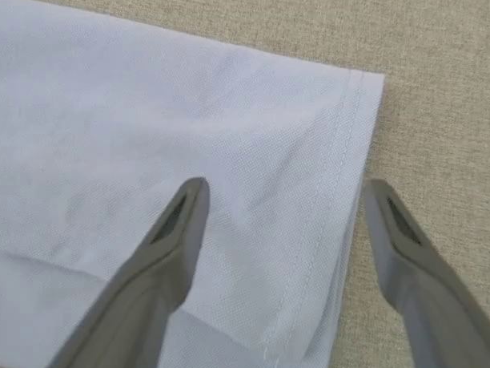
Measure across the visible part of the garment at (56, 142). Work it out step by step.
Real size ≈ 17.3 cm
Edges: (8, 367), (85, 12)
Size in the image = √((85 − 8)² + (367 − 12)²) = 363 px
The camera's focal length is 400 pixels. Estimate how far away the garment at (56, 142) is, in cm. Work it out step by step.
Distance from the camera = focal length × real size / size in the image = 400 × 17.3 / 363 = 19.1 cm
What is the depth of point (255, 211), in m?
0.173
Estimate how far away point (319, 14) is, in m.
0.216
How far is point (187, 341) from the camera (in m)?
0.177
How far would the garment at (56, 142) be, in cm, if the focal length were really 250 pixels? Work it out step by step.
Distance from the camera = focal length × real size / size in the image = 250 × 17.3 / 363 = 11.9 cm
